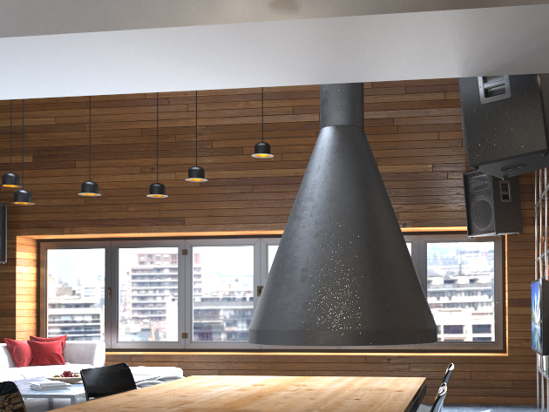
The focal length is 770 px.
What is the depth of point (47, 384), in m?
6.120
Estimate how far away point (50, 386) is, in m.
6.161
